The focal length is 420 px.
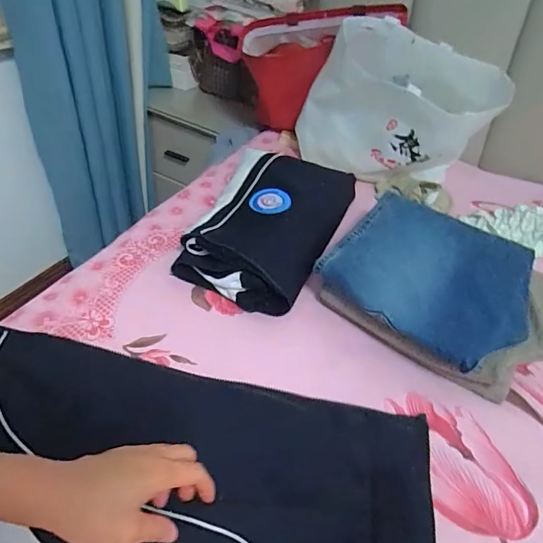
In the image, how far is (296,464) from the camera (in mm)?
452

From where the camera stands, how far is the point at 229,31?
3.290 ft

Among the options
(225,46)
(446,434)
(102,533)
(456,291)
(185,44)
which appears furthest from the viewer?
(185,44)

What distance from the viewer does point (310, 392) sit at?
20.89 inches

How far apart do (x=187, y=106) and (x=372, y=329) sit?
0.875m

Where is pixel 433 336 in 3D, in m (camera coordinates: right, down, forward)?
(0.204, 0.082, 0.531)

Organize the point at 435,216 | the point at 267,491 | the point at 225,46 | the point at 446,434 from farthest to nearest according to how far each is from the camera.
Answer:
1. the point at 225,46
2. the point at 435,216
3. the point at 446,434
4. the point at 267,491

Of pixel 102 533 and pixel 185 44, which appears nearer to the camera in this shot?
pixel 102 533

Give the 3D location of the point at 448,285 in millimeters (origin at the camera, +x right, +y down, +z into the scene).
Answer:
(240, 19, 569)

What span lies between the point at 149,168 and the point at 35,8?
0.559 metres

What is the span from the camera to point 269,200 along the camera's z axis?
2.258ft

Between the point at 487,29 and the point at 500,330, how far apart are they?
3.323 feet

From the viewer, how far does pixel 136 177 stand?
58.13 inches

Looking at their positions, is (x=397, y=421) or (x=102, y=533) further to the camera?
(x=397, y=421)

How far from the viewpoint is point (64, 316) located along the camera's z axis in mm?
566

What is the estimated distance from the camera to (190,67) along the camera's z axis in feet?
3.710

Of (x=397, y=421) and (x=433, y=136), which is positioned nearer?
(x=397, y=421)

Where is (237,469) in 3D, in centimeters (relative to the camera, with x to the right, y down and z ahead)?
(-3.6, 21.1, 44.7)

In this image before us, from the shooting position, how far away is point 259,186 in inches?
28.04

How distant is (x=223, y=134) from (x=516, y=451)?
2.791ft

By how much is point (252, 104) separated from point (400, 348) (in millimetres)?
723

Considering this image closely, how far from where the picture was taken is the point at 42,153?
4.766 ft

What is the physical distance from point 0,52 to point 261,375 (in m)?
0.875
